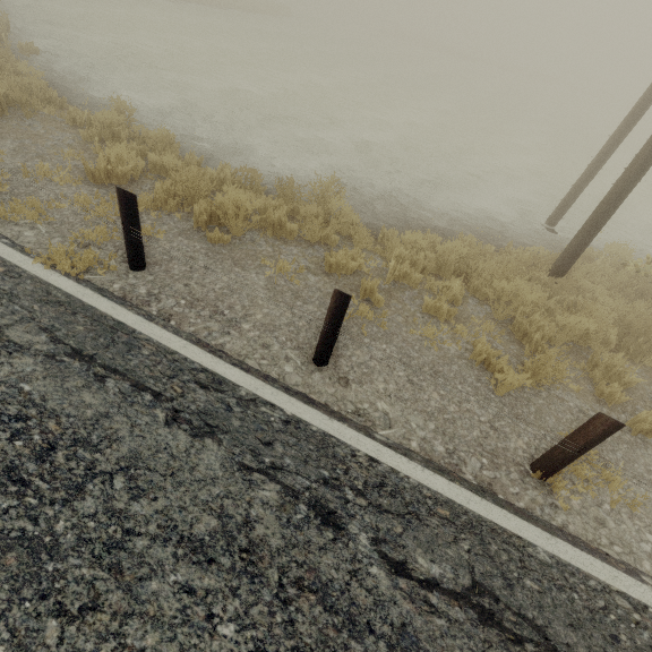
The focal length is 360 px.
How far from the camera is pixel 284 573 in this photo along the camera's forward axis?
240 cm

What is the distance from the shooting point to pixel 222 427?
3.07 metres

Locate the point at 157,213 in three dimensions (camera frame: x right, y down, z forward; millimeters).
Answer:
(-2549, -1710, 5487)

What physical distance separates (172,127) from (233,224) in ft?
17.3

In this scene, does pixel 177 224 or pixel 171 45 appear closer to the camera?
pixel 177 224

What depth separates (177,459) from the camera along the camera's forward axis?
9.12 feet

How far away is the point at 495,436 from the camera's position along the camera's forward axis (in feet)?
12.8

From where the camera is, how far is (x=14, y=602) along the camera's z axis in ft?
6.58

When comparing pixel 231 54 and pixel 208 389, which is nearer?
pixel 208 389

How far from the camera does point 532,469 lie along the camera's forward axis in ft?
12.0

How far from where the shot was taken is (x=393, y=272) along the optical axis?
5608 millimetres

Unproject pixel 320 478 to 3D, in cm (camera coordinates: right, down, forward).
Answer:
(-4, 123, 295)

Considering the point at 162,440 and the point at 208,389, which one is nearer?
the point at 162,440

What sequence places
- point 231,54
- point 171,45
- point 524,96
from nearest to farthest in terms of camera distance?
point 171,45
point 231,54
point 524,96

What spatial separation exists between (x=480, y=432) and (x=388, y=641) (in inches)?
86.5

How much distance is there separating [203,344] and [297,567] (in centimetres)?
222

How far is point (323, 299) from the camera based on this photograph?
490 cm

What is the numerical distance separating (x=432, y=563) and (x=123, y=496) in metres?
2.25

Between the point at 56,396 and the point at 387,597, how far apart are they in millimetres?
2891

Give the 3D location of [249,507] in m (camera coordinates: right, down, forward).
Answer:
(-0.55, 1.32, 2.65)

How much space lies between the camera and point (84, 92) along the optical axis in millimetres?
9018

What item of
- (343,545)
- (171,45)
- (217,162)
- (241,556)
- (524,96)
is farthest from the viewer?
(524,96)
